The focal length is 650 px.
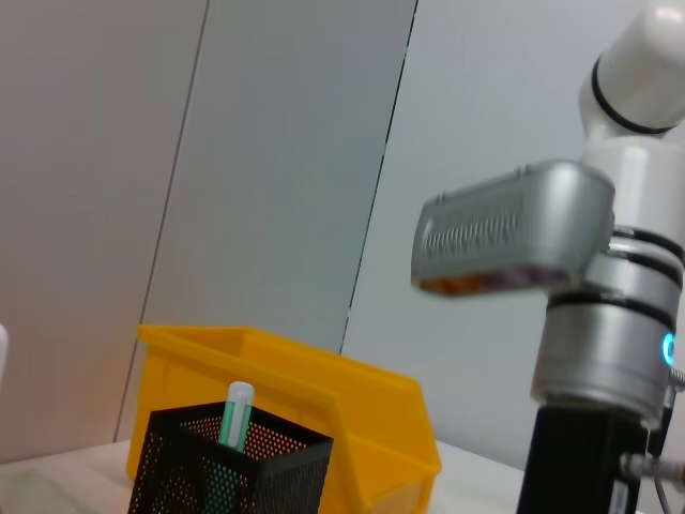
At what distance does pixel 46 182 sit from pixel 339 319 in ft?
1.715

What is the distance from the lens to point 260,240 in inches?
28.62

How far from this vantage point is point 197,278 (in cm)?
64.5

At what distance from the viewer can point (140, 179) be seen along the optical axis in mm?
558

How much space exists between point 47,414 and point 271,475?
0.290 meters

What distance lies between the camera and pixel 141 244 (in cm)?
57.2

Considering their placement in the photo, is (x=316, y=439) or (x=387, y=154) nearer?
(x=316, y=439)

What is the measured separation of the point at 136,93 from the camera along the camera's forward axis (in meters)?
0.538

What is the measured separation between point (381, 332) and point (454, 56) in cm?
41.0

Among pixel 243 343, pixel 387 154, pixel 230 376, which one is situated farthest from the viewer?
pixel 387 154

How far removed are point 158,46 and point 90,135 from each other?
0.102m

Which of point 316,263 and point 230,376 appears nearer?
point 230,376

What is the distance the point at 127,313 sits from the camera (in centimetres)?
57.3

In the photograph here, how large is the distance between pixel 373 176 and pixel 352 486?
1.949ft

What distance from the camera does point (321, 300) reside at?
875mm

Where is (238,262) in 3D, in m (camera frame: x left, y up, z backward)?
(0.104, -0.003, -0.699)

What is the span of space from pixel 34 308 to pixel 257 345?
0.642ft

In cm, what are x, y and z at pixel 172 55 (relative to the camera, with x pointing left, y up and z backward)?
(14.0, 17.6, -56.5)

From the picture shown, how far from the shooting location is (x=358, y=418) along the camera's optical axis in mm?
553

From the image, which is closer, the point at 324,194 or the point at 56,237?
the point at 56,237

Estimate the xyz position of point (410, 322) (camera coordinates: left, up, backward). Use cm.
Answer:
(-10.7, -9.0, -92.8)

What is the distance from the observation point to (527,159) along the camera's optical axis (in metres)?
0.884

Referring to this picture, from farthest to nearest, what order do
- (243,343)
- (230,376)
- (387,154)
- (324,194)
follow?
(387,154), (324,194), (243,343), (230,376)
